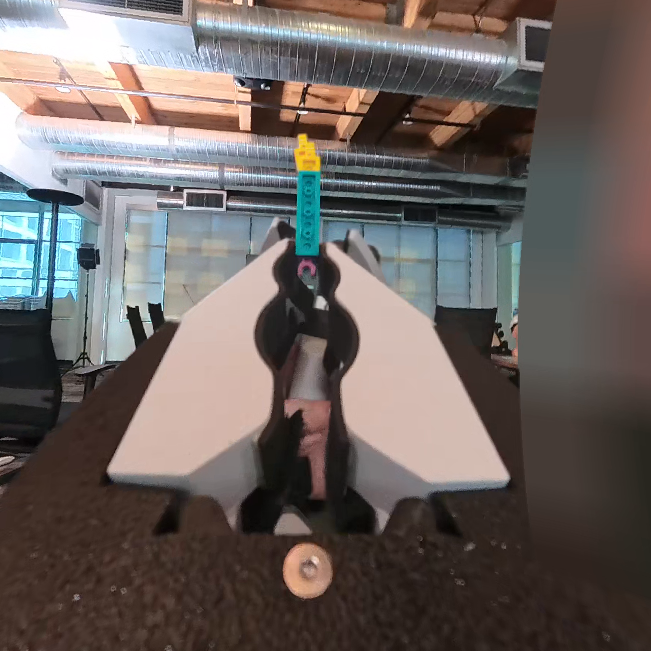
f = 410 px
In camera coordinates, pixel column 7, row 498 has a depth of six centimetres.
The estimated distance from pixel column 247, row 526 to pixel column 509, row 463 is seventeen centimetres.
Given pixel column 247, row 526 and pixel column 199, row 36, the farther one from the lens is pixel column 199, row 36.
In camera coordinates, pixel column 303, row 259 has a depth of thirteen centimetres.
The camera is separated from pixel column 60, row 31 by two hundred fourteen centimetres.
